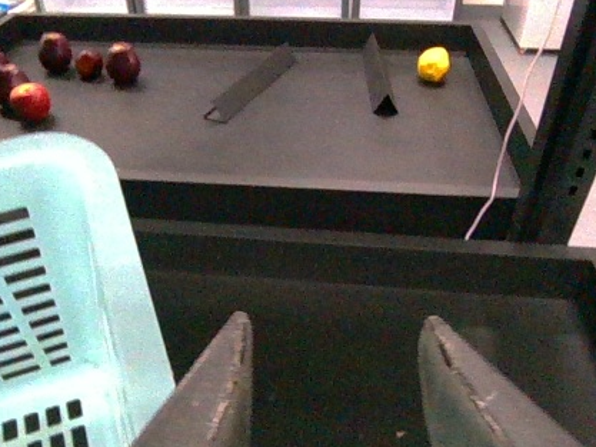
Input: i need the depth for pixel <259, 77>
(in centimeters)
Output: roughly 124 cm
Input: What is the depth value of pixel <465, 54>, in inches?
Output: roughly 54 in
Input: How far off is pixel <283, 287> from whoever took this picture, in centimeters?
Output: roughly 74 cm
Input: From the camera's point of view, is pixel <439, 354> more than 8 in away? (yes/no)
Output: no
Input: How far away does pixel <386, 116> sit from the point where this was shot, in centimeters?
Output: roughly 112 cm
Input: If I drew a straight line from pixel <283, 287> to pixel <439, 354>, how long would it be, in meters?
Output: roughly 0.65 m
